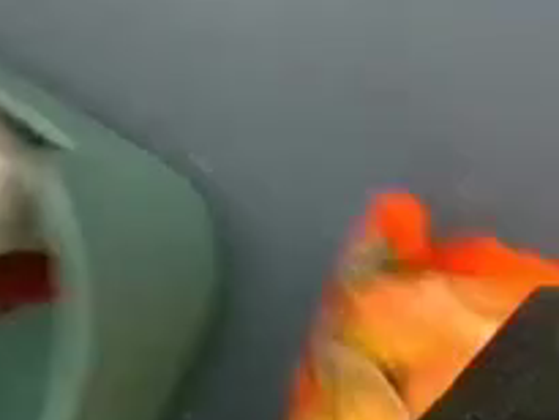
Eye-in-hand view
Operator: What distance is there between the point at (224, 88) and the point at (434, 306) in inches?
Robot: 3.4 inches
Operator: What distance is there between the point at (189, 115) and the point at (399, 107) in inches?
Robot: 2.3 inches
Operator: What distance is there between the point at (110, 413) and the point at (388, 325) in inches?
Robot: 2.4 inches
